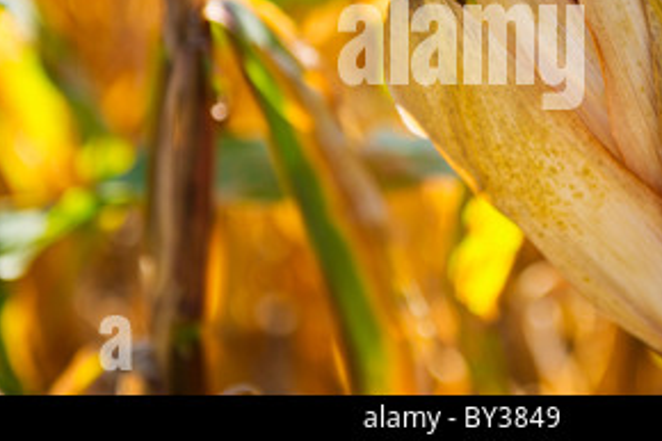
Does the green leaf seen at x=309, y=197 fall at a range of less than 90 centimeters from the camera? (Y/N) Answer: Y
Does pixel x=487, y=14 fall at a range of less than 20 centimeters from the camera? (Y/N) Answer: N
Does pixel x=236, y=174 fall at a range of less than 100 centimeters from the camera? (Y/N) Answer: Y
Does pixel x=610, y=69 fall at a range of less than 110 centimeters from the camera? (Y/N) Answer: Y
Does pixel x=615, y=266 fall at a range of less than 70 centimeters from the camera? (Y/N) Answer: Y
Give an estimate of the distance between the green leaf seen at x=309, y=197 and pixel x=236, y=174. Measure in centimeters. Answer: 11.4 centimeters
